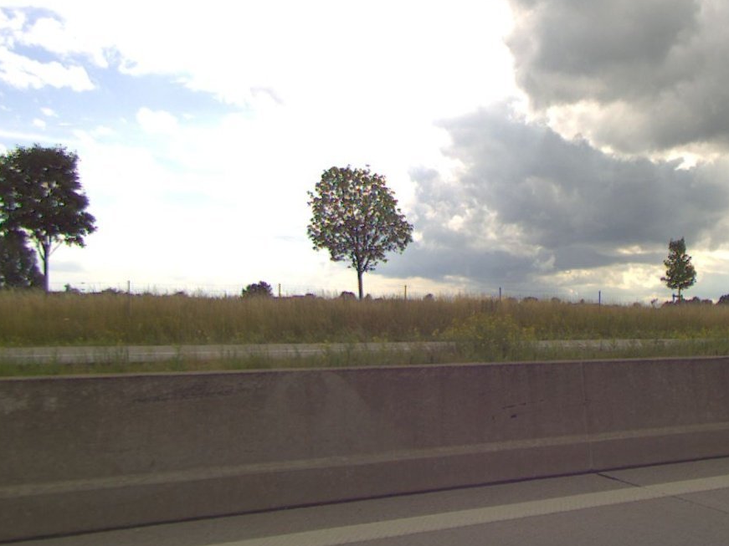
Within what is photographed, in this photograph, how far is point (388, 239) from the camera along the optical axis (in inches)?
1617

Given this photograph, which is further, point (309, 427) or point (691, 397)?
point (691, 397)

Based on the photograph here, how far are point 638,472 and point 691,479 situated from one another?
43cm

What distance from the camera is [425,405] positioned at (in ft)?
20.5

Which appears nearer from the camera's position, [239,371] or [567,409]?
[239,371]

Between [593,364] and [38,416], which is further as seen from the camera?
[593,364]

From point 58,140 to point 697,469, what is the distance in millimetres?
32920

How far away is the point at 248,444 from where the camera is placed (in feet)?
18.5

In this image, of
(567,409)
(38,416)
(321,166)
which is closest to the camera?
(38,416)

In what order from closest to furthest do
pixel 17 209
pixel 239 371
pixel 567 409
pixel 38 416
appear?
1. pixel 38 416
2. pixel 239 371
3. pixel 567 409
4. pixel 17 209

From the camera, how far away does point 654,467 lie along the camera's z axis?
6.65 metres

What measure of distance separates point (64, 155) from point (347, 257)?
45.6ft

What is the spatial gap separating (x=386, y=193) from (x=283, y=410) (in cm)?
3519

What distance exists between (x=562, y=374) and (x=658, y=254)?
154ft

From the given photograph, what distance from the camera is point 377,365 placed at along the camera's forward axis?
20.2 feet

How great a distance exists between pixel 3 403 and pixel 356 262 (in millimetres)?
36230

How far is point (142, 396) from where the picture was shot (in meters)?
5.42

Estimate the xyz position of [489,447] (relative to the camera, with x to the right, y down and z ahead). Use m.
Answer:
(0.98, 1.32, 6.39)

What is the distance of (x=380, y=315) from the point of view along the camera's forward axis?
100ft

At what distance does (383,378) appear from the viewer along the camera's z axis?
6.15 meters

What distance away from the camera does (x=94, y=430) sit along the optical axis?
209 inches

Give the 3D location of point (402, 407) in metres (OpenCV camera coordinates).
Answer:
(0.29, 0.97, 6.17)

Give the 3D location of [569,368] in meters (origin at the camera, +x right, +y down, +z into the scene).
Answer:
(1.76, 0.78, 6.91)
